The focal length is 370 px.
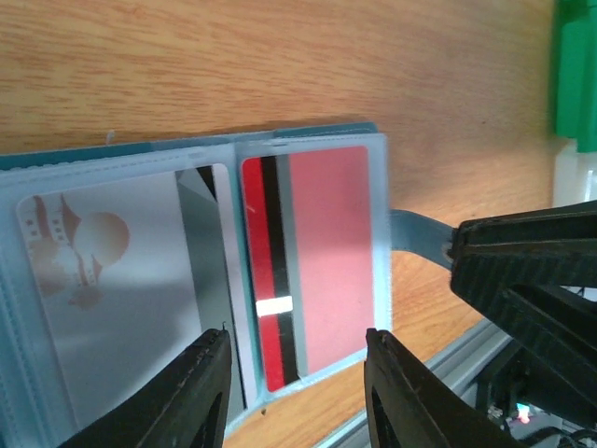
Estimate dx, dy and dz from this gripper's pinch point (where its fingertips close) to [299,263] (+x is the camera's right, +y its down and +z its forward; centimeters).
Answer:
(0.1, -1.9, 3.4)

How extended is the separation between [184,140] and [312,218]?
50 mm

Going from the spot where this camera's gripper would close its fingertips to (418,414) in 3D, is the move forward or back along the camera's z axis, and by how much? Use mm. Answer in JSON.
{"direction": "back", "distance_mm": 34}

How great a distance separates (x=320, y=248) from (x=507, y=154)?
22.9cm

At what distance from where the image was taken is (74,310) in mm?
82

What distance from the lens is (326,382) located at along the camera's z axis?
0.562 ft

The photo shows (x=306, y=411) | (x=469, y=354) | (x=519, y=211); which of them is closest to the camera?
(x=306, y=411)

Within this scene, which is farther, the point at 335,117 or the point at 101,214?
the point at 335,117

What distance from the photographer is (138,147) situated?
0.100m

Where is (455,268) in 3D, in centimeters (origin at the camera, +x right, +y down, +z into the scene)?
(4.7, 1.4, 10.7)

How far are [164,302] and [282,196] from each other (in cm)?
4.9

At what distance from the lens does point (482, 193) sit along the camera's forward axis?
264mm

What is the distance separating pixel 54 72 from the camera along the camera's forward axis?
85 millimetres

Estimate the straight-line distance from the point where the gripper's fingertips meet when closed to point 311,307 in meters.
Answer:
0.040

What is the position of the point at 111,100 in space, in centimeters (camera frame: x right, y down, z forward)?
(-4.8, -3.2, 9.4)

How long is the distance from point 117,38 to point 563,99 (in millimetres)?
388

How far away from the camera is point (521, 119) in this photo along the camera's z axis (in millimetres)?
296

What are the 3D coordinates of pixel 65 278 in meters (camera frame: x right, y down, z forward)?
(-0.051, 0.013, 0.080)

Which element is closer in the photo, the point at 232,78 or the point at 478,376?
the point at 232,78

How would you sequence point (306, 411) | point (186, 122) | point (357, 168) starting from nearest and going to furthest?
point (186, 122), point (357, 168), point (306, 411)

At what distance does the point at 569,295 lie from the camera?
0.124m

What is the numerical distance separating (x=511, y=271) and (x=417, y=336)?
141 mm

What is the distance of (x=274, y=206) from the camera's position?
12.0cm

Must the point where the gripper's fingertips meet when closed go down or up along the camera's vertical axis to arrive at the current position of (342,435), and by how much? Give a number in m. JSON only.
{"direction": "down", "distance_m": 0.077}

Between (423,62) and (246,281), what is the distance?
150 mm

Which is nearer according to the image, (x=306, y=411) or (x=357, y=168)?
(x=357, y=168)

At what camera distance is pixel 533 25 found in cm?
28.4
